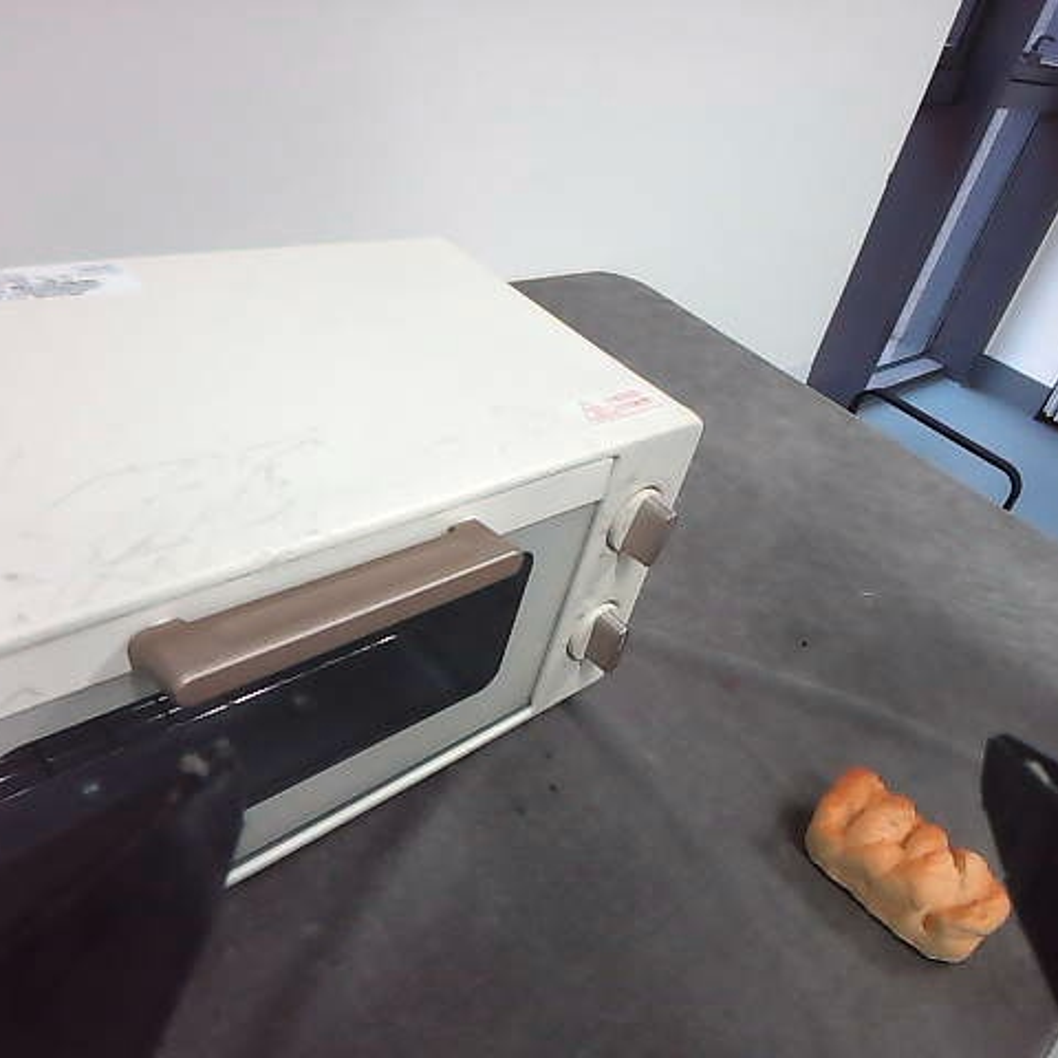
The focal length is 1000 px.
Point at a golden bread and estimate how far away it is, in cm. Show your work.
Location: (907, 862)
Edge pixels: (870, 914), (938, 827)
Size in the image = √((938 − 870)² + (914 − 827)²) = 110 px
Physical size ≈ 5.8 cm
Depth = focal length × physical size ÷ size in the image = 1000 × 5.8 ÷ 110 = 52.7 cm
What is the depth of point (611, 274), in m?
1.21
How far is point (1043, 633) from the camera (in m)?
0.82
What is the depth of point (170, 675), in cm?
28.3
